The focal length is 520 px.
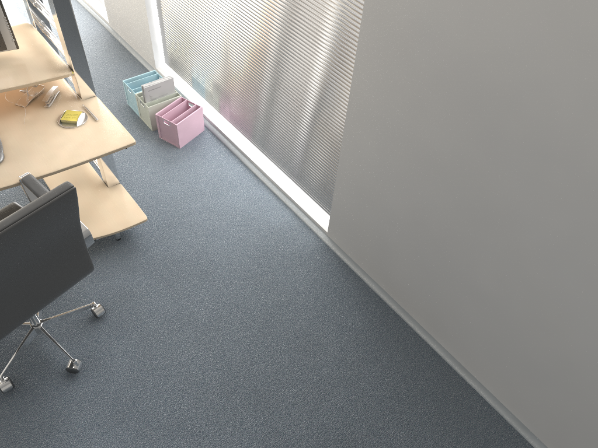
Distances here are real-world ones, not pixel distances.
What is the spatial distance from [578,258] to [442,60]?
79 cm

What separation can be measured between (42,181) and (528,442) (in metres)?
2.97

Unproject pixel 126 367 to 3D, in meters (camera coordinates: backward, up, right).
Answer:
(-2.39, -0.66, -0.80)

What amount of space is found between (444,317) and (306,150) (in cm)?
115

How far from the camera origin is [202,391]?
2334 millimetres

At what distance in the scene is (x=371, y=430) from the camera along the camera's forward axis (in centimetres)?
227

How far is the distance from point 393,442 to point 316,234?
1.20 metres

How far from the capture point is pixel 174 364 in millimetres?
2410

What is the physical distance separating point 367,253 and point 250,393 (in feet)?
3.00

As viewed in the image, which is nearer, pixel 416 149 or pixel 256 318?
pixel 416 149

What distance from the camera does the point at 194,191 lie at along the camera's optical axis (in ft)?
10.4

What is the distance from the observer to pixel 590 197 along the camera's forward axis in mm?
1559

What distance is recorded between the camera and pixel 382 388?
240cm

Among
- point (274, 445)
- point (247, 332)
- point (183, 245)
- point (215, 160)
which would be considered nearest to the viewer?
point (274, 445)

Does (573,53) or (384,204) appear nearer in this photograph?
(573,53)

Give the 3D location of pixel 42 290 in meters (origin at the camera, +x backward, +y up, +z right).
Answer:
(-1.94, -0.25, -0.96)

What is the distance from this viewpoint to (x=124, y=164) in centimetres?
328

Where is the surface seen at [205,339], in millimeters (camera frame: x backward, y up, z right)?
(-2505, -561, -453)

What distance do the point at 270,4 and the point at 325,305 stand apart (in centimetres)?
153

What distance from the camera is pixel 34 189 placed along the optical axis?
6.69 feet

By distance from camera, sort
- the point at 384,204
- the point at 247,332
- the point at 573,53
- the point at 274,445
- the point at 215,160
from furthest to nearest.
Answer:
the point at 215,160
the point at 247,332
the point at 384,204
the point at 274,445
the point at 573,53

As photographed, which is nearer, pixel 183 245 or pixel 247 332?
pixel 247 332

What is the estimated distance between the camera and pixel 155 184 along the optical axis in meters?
3.18
